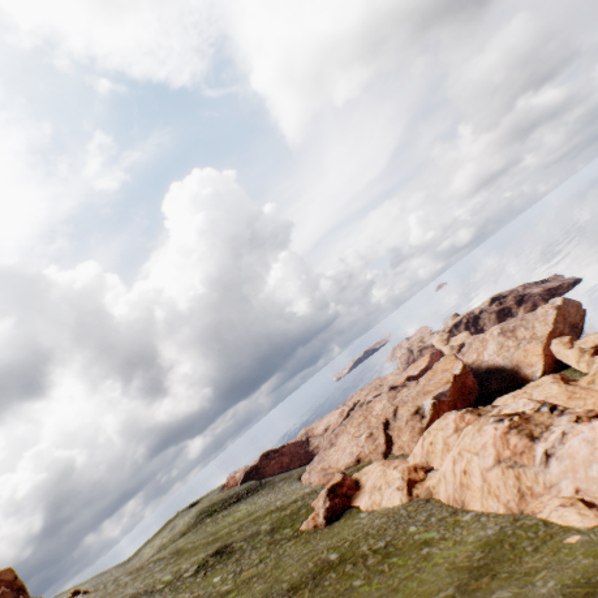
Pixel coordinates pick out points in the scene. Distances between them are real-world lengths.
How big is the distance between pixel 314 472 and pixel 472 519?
47.6 meters

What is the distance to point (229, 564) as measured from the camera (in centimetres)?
4425

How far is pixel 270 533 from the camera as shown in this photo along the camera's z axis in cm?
5139

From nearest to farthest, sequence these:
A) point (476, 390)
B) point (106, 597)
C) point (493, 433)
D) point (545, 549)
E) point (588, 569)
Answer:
point (588, 569) < point (545, 549) < point (493, 433) < point (106, 597) < point (476, 390)

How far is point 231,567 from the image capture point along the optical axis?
1705 inches

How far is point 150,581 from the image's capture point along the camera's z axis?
4585cm

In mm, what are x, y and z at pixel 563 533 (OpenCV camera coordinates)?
(15596, 14095, 24808)

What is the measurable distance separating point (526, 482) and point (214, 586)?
3029 centimetres

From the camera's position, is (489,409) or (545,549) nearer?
(545,549)

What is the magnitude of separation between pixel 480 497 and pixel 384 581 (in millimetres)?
11107

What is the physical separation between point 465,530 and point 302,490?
4258cm

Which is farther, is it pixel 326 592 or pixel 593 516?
pixel 326 592

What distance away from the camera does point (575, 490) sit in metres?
28.1

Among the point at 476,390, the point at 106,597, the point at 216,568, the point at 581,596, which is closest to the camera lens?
the point at 581,596

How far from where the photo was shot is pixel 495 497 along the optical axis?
32597mm

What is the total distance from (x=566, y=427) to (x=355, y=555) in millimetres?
19116

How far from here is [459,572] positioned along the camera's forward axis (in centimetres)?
2420

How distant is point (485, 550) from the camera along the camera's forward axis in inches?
1024

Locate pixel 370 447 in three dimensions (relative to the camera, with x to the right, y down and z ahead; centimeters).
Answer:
(1216, 2620, 7143)

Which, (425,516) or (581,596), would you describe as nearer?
(581,596)

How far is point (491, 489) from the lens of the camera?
109 ft

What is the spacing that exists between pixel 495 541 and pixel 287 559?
71.6 feet

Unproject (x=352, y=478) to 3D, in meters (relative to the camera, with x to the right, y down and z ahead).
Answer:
(7.79, 27.29, 61.30)
